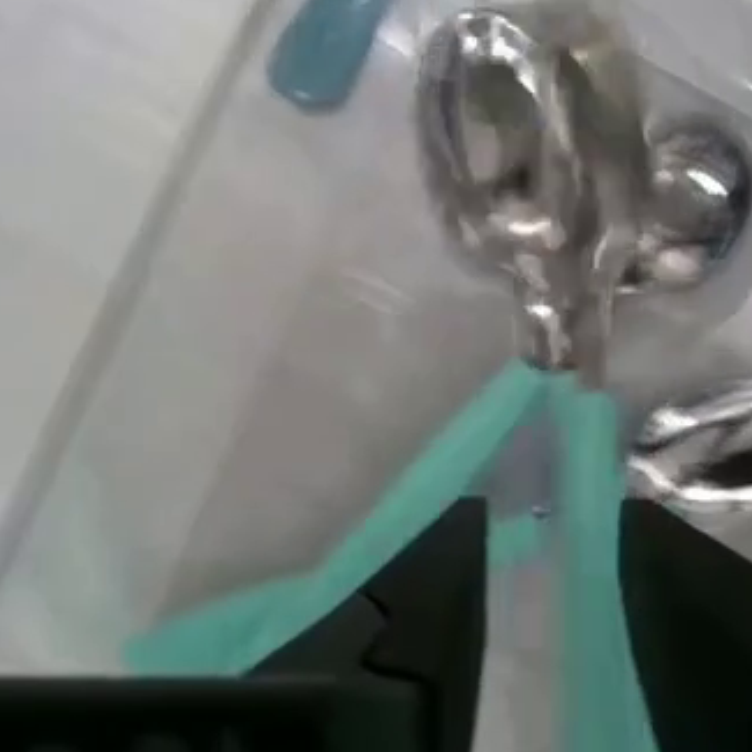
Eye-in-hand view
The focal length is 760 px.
Q: How far sideways, vertically and forward or back is the teal handle seen at (325, 42) from the tool tip, in m? Just the number. Count right and up and forward as positive.
A: -0.051, 0.075, 0.121
